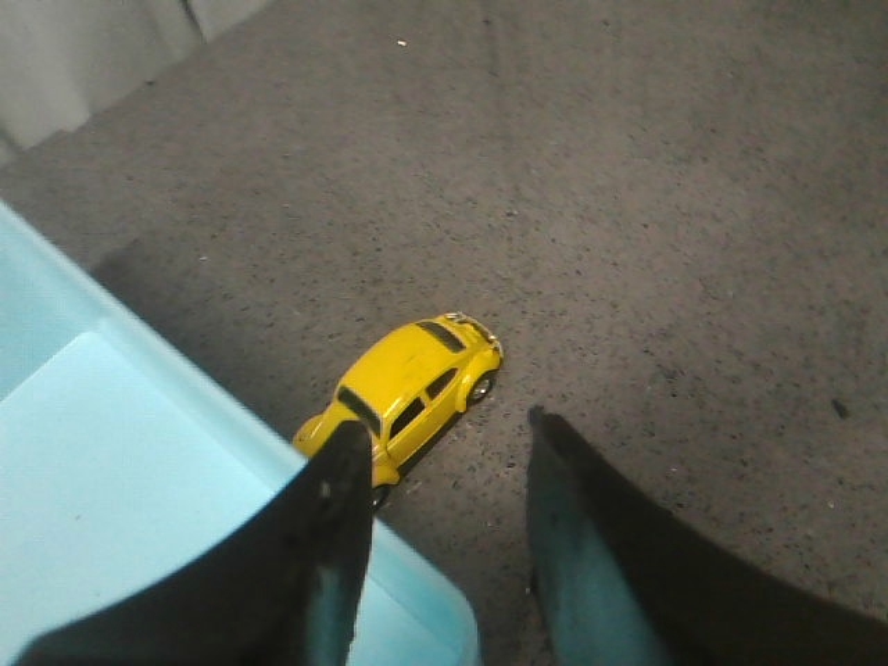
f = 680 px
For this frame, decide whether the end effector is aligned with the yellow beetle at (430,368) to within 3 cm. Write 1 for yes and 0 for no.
0
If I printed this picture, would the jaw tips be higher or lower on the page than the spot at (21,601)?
higher
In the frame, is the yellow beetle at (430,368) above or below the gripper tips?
above
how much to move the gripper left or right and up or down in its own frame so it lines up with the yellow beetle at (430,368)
left 0.3 cm, down 5.5 cm
